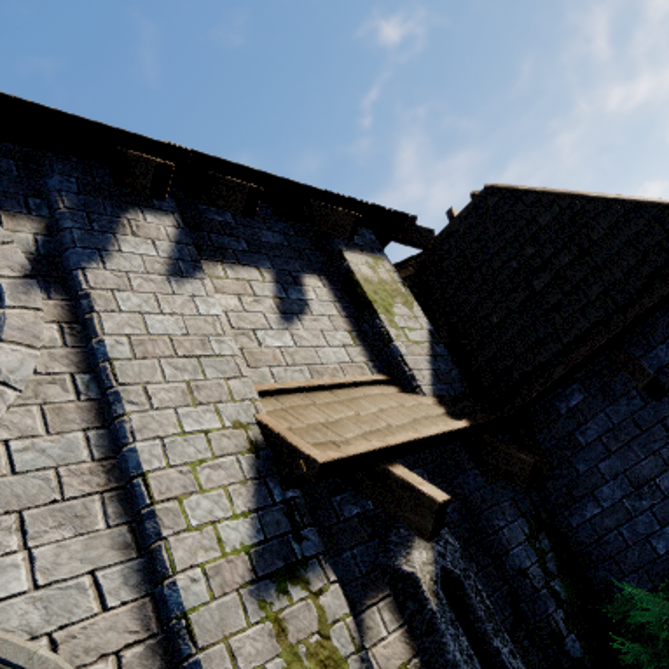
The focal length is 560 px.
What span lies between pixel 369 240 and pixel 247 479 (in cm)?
402

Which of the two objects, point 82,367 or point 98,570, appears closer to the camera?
point 98,570

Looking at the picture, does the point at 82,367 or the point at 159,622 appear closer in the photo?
the point at 159,622

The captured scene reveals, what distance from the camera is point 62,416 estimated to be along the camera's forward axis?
3413mm

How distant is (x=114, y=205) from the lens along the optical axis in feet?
14.9

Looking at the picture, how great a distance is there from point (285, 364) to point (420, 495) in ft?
5.44

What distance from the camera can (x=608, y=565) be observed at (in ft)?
17.6

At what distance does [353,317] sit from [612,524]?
330cm

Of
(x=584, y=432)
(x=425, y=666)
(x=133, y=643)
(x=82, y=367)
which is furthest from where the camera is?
(x=584, y=432)

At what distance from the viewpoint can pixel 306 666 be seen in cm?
323

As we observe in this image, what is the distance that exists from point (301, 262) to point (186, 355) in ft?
7.67

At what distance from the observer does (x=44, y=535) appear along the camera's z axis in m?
3.02

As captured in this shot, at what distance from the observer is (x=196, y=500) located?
3.45m

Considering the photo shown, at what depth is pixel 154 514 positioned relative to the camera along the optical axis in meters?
3.26

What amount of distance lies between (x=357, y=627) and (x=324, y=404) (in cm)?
167

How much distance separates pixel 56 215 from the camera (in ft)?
13.7

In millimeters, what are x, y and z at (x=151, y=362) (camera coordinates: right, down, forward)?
(-1133, 148, 3842)

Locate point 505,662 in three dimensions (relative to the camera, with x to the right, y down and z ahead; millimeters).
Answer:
(1251, 2312, 4160)

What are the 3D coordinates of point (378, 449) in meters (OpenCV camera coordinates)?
(0.33, 0.78, 4.03)

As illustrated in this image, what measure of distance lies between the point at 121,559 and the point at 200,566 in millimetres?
378

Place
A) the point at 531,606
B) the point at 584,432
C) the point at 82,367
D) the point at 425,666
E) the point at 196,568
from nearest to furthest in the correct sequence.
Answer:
the point at 196,568
the point at 82,367
the point at 425,666
the point at 531,606
the point at 584,432

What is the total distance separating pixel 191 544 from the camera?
327cm

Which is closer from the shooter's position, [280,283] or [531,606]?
[531,606]
